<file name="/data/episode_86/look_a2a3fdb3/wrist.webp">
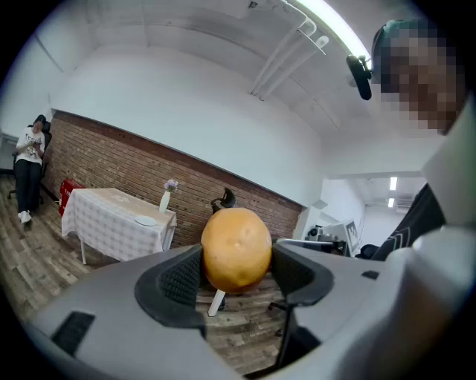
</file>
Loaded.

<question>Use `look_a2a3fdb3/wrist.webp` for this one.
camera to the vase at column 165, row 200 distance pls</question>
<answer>3 ft</answer>
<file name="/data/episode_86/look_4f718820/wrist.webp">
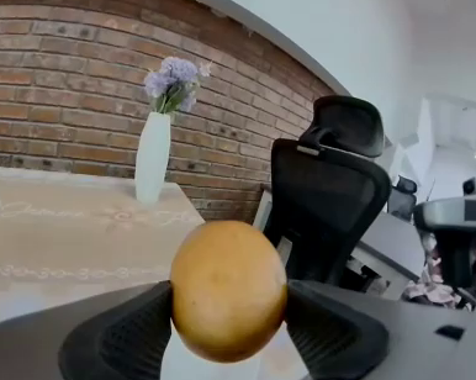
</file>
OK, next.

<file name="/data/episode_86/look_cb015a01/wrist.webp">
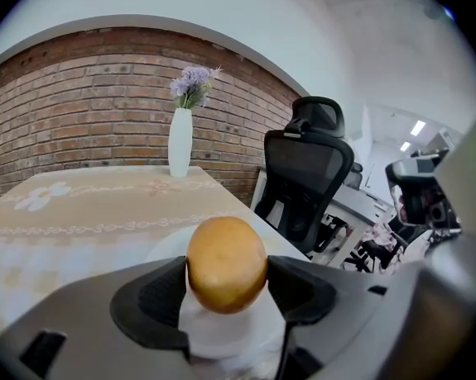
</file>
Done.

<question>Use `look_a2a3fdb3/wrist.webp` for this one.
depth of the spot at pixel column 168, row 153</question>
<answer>4 ft</answer>
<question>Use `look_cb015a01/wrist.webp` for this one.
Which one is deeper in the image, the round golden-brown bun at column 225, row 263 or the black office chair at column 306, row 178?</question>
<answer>The black office chair</answer>
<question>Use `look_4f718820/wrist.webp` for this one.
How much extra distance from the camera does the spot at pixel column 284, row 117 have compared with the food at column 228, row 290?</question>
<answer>3 ft</answer>
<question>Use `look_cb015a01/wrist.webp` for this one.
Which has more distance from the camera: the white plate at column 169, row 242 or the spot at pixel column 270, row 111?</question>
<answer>The spot at pixel column 270, row 111</answer>
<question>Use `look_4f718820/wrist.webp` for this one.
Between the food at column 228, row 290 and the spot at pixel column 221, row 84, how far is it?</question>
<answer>3 ft</answer>
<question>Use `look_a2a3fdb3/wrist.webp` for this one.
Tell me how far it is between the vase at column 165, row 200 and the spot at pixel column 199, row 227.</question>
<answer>2 ft</answer>
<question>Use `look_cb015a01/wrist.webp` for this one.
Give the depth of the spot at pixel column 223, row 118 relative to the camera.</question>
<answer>2 ft</answer>
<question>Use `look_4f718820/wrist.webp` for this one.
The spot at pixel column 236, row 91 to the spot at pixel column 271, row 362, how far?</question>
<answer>3 ft</answer>
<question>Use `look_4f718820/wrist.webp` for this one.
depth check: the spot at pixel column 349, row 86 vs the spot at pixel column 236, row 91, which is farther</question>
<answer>The spot at pixel column 349, row 86</answer>
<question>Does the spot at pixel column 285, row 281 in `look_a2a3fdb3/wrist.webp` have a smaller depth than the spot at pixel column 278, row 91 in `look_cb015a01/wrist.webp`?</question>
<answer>Yes</answer>
